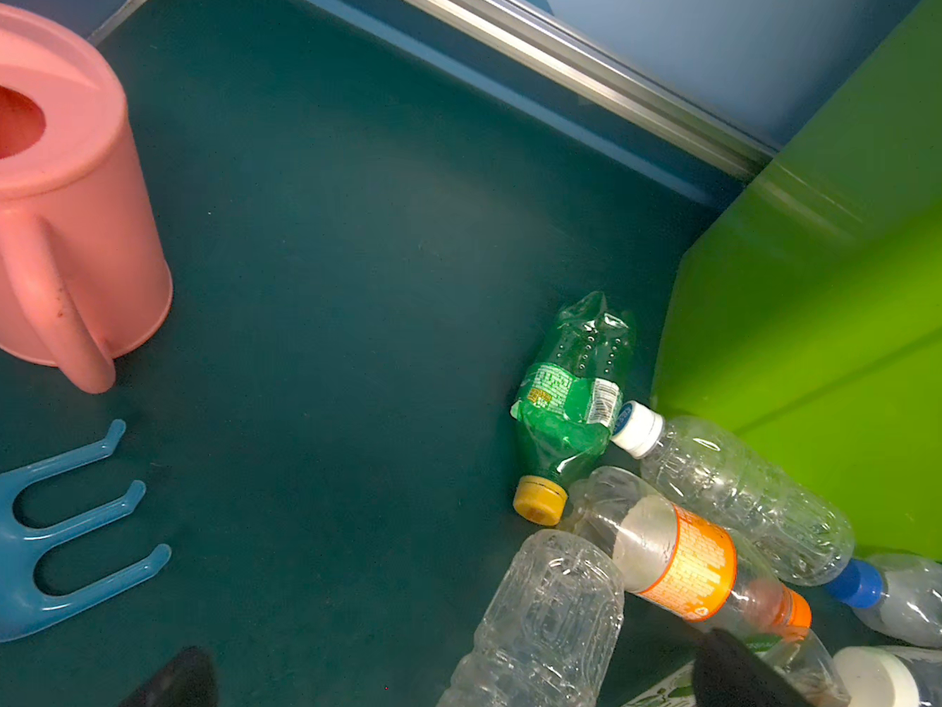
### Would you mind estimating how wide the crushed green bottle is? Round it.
6 centimetres

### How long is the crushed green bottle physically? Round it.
15 centimetres

